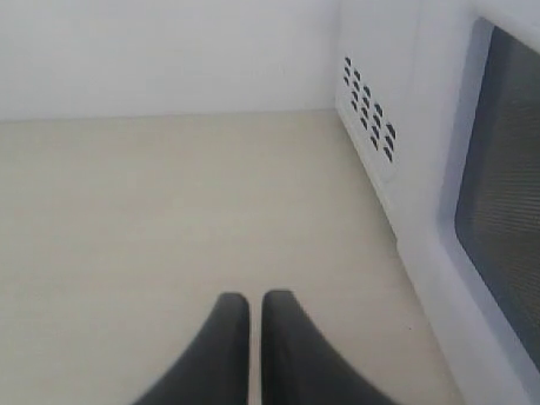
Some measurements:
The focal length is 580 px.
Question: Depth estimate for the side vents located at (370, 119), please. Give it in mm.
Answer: Depth: 479 mm.

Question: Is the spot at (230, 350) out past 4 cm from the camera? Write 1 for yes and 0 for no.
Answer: 1

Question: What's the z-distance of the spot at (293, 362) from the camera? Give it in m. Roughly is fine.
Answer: The spot at (293, 362) sits about 0.09 m away.

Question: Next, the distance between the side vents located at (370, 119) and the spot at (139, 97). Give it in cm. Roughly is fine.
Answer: ~28 cm

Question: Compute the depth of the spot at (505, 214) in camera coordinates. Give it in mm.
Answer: The spot at (505, 214) sits about 287 mm away.

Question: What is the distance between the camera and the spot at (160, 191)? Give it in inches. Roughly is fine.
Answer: Roughly 21 in from the viewpoint.

